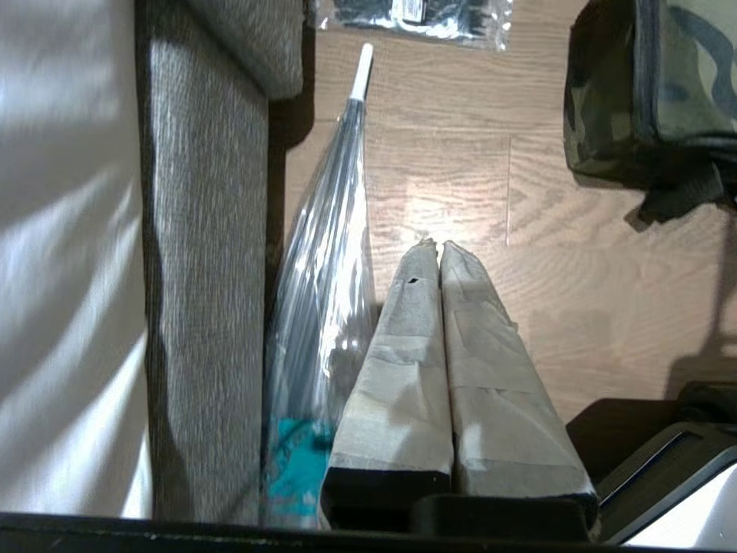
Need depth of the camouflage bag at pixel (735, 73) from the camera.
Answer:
About 399 millimeters
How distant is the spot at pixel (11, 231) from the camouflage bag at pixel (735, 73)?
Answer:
About 505 millimeters
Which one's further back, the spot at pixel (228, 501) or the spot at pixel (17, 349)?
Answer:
The spot at pixel (228, 501)
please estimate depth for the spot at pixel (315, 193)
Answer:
About 563 millimeters
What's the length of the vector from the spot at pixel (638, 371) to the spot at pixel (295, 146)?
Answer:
About 486 millimeters
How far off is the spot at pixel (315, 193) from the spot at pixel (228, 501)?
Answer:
About 323 millimeters
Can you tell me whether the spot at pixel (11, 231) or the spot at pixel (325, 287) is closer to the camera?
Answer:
The spot at pixel (11, 231)
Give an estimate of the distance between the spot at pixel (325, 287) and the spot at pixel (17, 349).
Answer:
About 362 millimeters
